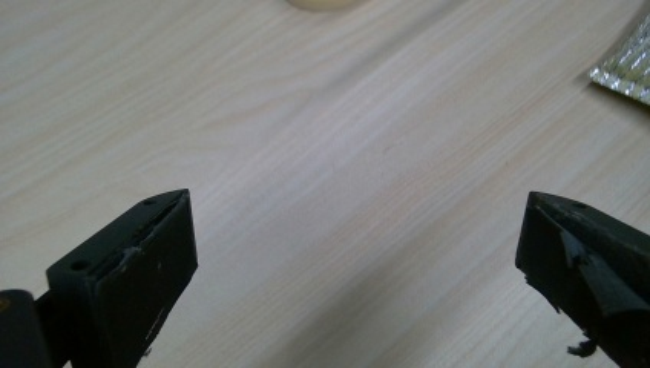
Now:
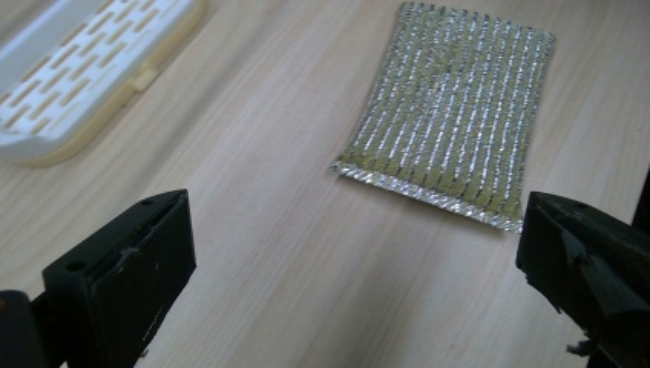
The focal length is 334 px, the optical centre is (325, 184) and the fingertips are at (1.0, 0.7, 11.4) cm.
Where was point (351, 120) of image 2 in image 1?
[617, 34]
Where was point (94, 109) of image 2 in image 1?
out of view
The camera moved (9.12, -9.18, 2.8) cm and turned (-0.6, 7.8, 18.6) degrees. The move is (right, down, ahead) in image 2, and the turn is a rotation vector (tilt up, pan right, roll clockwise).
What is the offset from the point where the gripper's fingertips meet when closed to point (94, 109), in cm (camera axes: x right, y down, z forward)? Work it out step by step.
Match in image 1: out of view, so can't triangulate
Depth ≈ 19.2 cm
Right of the camera = (x - centre x) · depth / focal length = (94 - 325) · 19.2 / 334 = -13.3 cm
Down from the camera = (y - centre y) · depth / focal length = (109 - 184) · 19.2 / 334 = -4.3 cm
From the fingertips = (right, down, depth) - fingertips = (-13.3, -4.3, 19.2) - (1.0, 0.7, 11.4) = (-14.3, -5.0, 7.8) cm
Would closing now pinch that exact spot? no
